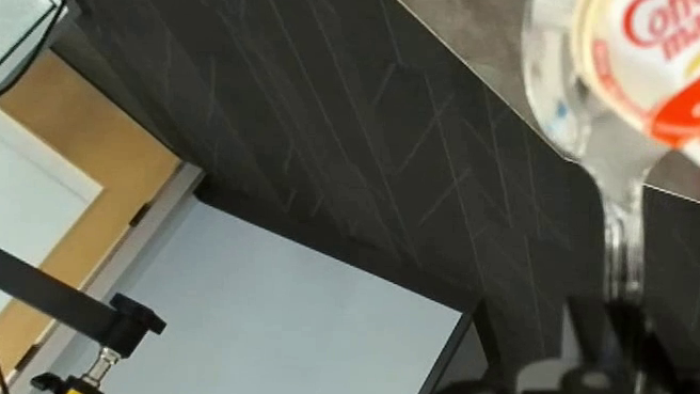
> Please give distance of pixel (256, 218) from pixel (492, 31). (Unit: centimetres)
202.5 cm
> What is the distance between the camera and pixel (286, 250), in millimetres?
3476 mm
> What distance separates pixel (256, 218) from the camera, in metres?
3.583 m
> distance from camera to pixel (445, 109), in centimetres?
212.4 cm
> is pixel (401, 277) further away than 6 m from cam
No
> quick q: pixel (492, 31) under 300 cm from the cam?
Yes
